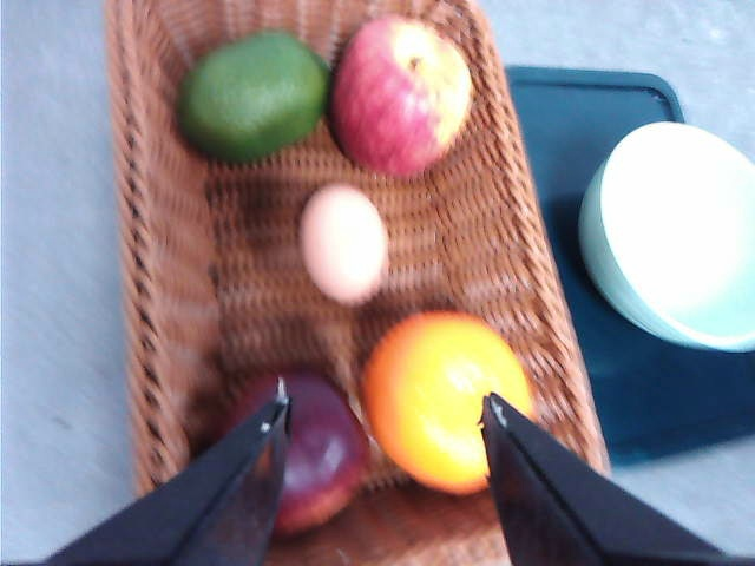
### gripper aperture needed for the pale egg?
The pale egg: about 0.043 m.

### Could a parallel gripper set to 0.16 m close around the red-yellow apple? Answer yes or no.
yes

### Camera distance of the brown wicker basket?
I'd say 0.221 m.

